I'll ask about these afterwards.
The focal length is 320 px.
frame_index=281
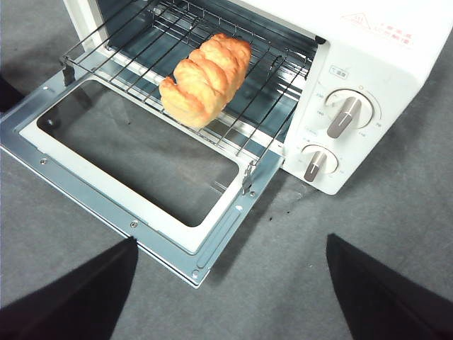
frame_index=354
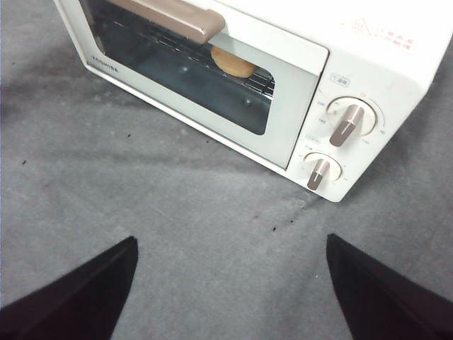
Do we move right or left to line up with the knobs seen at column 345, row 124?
Going by the photo, right.
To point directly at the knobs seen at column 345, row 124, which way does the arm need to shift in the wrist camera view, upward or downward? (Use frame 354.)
Up, as the camera sees it.
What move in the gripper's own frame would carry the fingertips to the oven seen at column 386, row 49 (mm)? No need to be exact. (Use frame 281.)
Move 97 millimetres to the right, 69 millimetres up and 114 millimetres forward.
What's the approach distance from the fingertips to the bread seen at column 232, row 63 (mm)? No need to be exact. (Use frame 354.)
Looks like 216 millimetres.
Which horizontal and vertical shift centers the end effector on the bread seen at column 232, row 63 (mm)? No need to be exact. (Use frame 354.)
Shift 0 millimetres to the left and 56 millimetres up.
